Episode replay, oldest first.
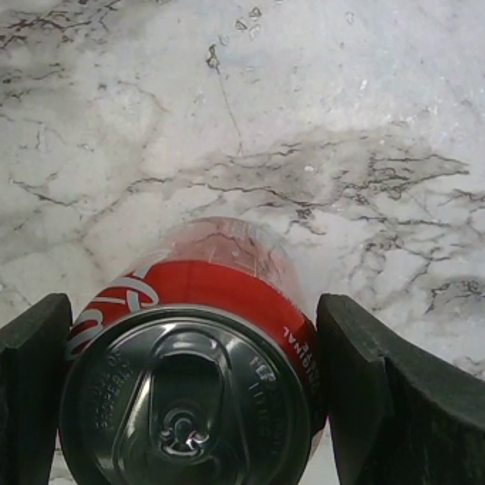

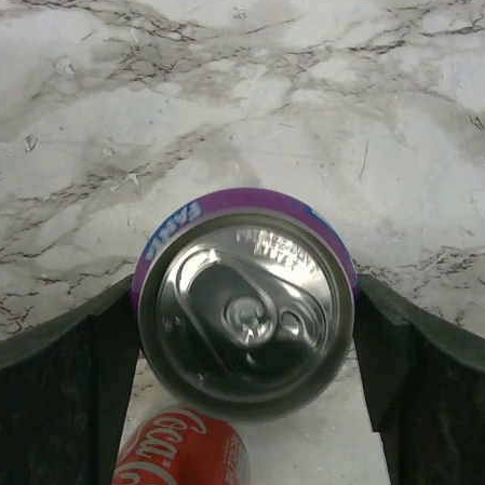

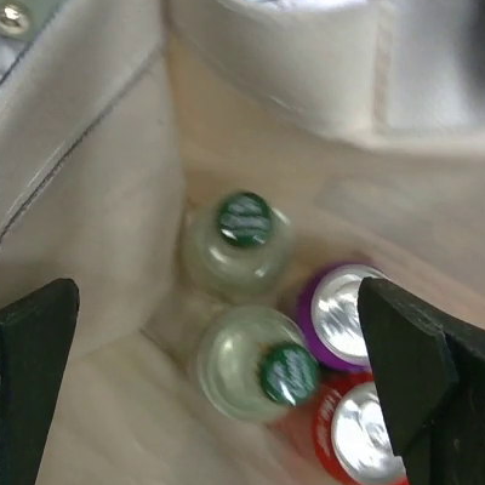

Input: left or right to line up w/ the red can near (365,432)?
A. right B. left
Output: A. right
